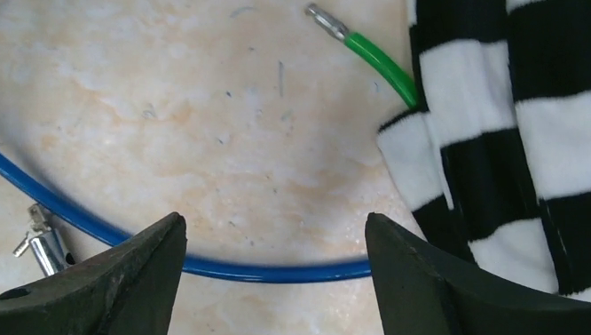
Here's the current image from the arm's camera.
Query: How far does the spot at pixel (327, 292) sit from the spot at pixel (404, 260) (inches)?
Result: 7.4 in
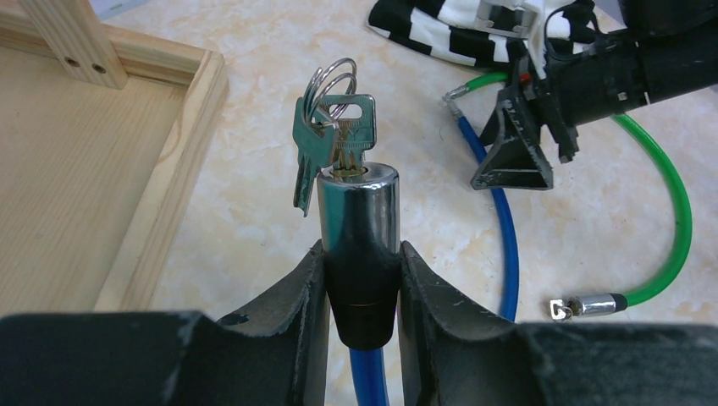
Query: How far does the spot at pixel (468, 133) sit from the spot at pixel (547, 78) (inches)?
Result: 5.3 in
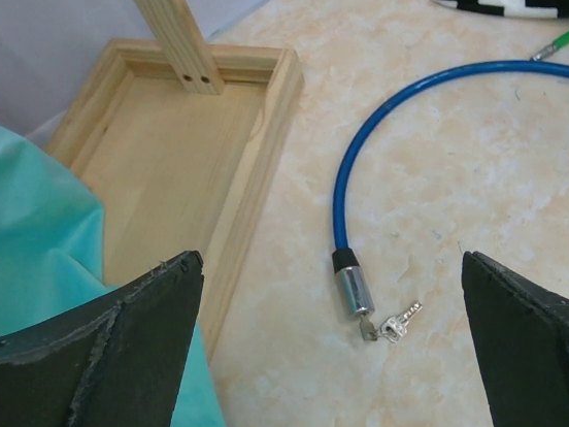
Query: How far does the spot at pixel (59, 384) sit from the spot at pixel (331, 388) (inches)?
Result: 12.4 in
